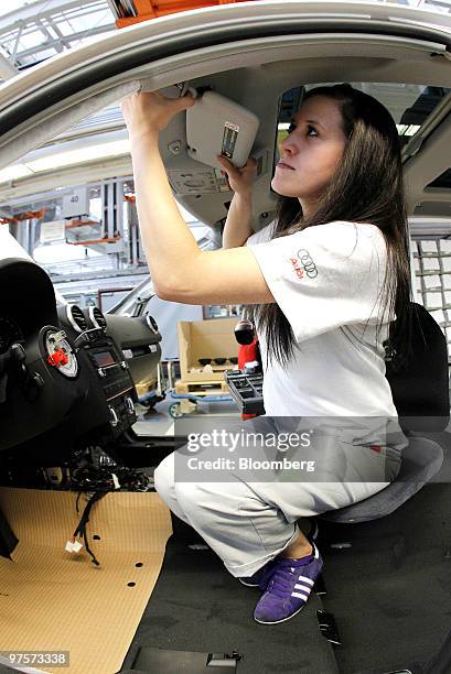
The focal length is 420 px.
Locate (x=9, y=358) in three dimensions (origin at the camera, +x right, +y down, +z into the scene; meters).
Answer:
(-0.63, 0.06, 1.23)

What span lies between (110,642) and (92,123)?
8.07 feet

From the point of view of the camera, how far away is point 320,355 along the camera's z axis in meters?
1.01

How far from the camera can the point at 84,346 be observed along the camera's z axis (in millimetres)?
1789

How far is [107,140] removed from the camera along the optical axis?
7.94ft

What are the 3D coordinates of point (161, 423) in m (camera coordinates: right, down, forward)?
(-0.68, 0.92, 4.45)

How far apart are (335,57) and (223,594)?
140cm

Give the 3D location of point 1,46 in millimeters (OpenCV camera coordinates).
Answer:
(-1956, -2539, 3666)

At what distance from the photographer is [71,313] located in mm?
1872

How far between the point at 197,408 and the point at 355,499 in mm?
3988

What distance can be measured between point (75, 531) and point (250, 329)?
44.9 inches

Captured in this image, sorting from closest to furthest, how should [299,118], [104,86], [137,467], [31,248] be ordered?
[104,86] → [299,118] → [137,467] → [31,248]

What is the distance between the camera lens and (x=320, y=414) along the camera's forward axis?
3.34 feet

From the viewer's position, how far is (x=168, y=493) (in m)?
1.21

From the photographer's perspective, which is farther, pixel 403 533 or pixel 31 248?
pixel 31 248

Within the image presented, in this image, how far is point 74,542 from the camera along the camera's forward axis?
4.92 ft

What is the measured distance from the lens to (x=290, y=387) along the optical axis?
3.53ft

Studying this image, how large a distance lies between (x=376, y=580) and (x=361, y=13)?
136cm

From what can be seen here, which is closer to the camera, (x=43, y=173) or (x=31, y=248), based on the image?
(x=43, y=173)

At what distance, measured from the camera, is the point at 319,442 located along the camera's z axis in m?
1.03

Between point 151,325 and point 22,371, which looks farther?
point 151,325

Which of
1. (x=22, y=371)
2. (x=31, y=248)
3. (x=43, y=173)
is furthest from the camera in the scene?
(x=31, y=248)

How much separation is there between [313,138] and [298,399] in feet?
2.05
